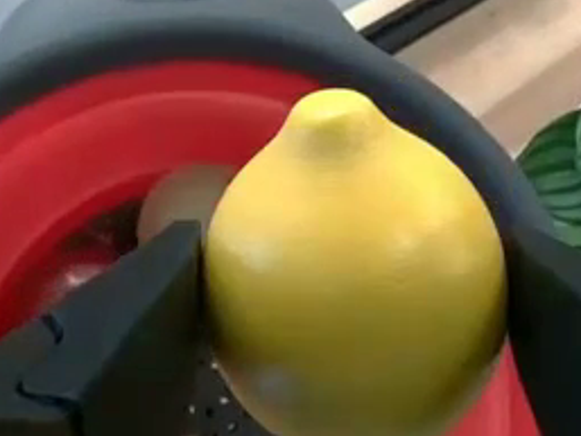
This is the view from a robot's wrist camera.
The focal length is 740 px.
Prompt: In the real world, how wide is the lemon at (356, 249)? Measure in cm. Use a full sentence.
Response: The physical width of the lemon at (356, 249) comes out to 4.1 cm.

Prompt: Depth reading at the red bowl? Measure in cm. Use a full sentence.
Response: The scene depth at the red bowl is 22.7 cm.

Prompt: Where along the depth axis is the lemon at (356, 249), counting from the camera? Measure in cm. Use a full sentence.
Response: The lemon at (356, 249) sits 8.6 cm from the camera.

